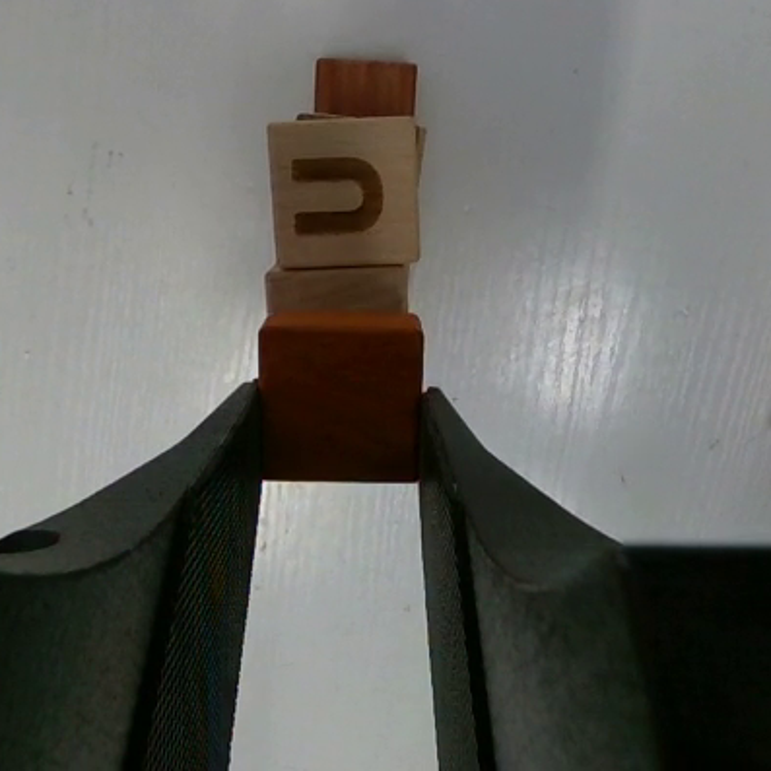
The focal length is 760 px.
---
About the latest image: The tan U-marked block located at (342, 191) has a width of 1.2 inches.
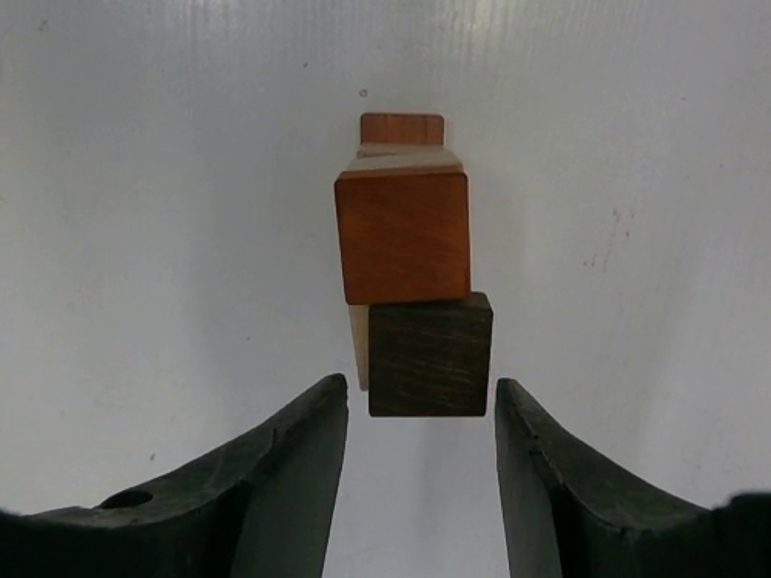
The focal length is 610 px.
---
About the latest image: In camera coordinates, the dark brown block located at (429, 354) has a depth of 5.7 inches.
